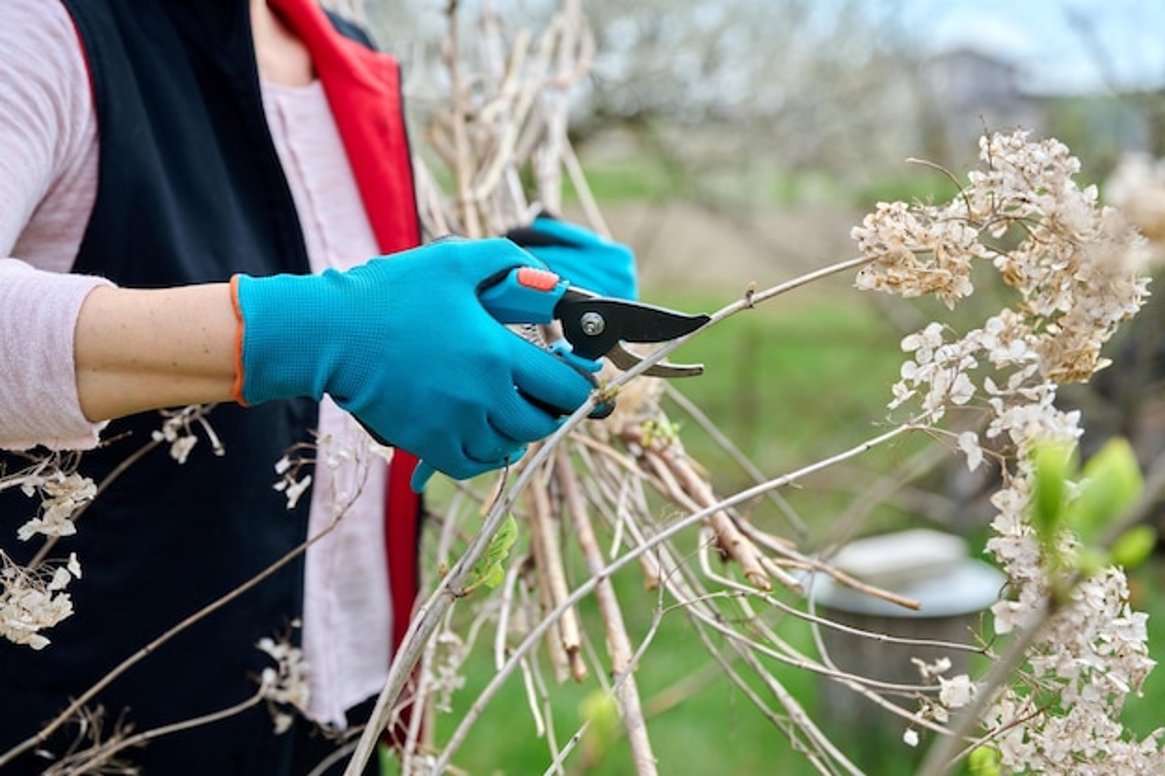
Measured along its longest side, the metal blade @ 620,324 is about 7.1 cm.
The teal gardening glove @ 408,354 is roughly 9.5 cm across.
The metal blade @ 620,324 appears at a camera distance of 84.8 cm.
Along the camera's viewing axis, the pruning shears @ 589,321 is 84.3 cm out.
